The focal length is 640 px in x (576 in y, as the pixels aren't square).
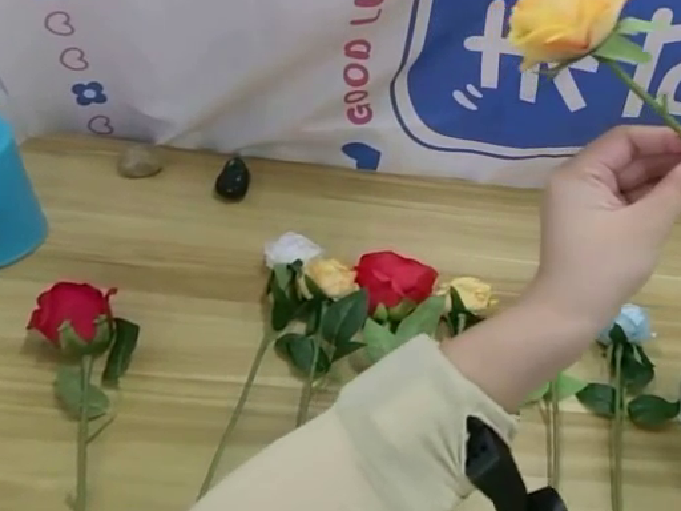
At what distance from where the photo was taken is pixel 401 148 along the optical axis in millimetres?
683

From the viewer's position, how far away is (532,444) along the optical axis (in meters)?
0.482

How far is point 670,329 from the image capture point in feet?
1.844

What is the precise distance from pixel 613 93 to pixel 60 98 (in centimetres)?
56.3

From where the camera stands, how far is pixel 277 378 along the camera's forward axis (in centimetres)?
50.9

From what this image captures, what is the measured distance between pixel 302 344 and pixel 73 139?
401mm

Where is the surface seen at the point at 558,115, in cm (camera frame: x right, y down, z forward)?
(22.4, -16.0, 62.5)

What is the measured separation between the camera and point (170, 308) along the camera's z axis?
56.5 cm

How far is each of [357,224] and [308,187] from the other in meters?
0.088

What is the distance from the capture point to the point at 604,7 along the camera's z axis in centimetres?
23.1

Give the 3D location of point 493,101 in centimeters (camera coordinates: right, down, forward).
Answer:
(15.7, -17.6, 63.2)

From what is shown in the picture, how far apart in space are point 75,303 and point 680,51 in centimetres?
54.8

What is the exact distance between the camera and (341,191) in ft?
2.225

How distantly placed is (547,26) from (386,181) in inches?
18.06

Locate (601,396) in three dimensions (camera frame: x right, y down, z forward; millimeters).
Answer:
(209, 126, 504)

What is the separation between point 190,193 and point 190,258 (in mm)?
96

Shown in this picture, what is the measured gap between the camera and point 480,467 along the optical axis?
26.9 cm

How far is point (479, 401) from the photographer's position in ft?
0.901
